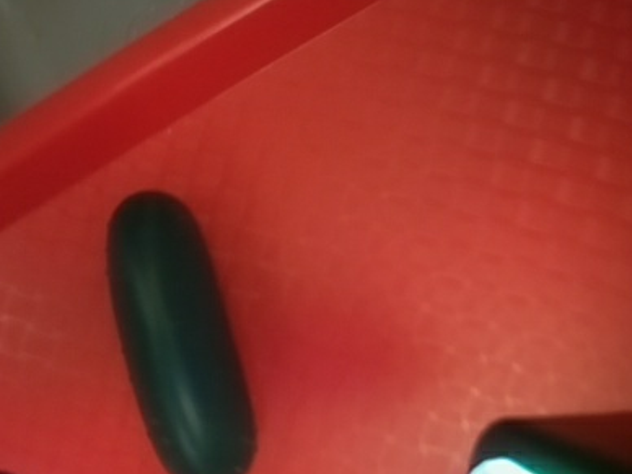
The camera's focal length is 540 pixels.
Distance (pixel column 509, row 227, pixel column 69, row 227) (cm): 12.0
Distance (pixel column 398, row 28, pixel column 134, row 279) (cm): 9.9
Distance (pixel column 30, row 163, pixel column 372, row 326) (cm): 10.1
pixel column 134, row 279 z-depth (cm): 12.8
